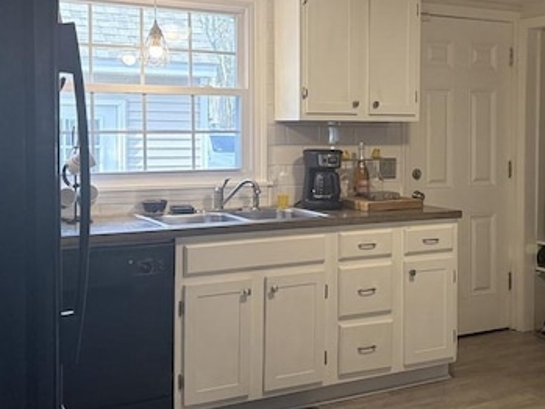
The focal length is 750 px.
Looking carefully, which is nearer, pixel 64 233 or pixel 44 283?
pixel 44 283

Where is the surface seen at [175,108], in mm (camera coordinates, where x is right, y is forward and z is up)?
(-513, 4066, 515)

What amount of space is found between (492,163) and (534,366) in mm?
1378

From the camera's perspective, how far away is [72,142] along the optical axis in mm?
3656

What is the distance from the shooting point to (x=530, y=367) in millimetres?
4309

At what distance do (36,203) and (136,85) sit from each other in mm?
2605

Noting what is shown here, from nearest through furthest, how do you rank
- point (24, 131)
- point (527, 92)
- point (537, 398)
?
point (24, 131), point (537, 398), point (527, 92)

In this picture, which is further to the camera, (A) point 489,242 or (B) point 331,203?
(A) point 489,242

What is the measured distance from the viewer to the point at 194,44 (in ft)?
13.3

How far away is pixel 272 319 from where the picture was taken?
3.62 m

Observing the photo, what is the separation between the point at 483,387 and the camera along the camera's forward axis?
4.00 meters

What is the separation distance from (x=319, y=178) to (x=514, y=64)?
1792 millimetres

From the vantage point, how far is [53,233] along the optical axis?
1419mm

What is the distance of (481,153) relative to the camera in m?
4.94

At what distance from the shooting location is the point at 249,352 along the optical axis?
11.7ft

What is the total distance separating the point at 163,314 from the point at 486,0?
2.91 m

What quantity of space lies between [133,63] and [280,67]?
30.4 inches

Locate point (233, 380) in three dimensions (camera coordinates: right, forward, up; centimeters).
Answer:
(-17, 355, -80)

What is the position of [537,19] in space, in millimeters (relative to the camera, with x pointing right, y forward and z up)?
(1745, 4751, 1216)

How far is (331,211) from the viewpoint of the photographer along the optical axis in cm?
401

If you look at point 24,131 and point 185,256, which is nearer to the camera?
point 24,131

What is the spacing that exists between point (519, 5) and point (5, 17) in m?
4.20

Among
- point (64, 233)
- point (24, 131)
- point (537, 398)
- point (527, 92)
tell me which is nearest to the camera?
point (24, 131)
